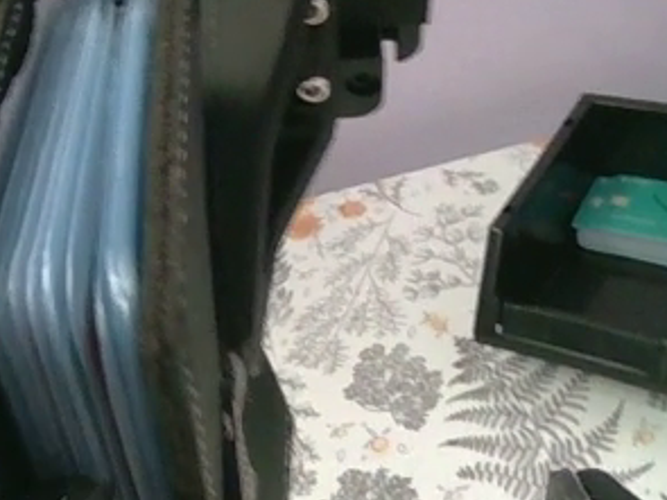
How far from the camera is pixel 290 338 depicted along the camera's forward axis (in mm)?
647

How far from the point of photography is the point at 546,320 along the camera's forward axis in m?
0.543

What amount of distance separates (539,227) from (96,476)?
522mm

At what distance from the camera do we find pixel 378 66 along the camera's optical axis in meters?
0.202

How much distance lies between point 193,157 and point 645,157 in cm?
56.7

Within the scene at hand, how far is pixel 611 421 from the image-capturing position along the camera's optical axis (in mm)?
533

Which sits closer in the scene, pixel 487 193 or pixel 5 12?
pixel 5 12

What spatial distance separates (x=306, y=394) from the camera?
60.3 centimetres

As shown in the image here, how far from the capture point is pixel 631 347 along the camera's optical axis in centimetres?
51.5

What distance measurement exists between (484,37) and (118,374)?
68.7cm

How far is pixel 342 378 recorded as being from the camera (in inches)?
23.89

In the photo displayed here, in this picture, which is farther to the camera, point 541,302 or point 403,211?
point 403,211

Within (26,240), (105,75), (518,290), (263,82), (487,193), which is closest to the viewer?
(26,240)

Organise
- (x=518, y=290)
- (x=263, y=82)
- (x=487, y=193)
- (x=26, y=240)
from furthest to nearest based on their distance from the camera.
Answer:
1. (x=487, y=193)
2. (x=518, y=290)
3. (x=263, y=82)
4. (x=26, y=240)

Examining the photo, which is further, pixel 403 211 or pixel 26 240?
pixel 403 211

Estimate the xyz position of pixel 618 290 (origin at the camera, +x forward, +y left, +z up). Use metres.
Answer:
(0.597, -0.173, -0.024)

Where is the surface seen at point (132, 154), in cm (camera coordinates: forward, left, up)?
(9.3, 1.9, 0.9)

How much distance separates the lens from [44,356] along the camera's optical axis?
8.2cm

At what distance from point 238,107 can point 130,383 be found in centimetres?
7.1

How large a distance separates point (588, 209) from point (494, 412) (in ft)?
0.505

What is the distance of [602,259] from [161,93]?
0.554 m

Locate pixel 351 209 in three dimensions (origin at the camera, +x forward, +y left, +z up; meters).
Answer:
(0.737, -0.013, 0.032)

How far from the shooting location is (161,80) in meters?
0.100
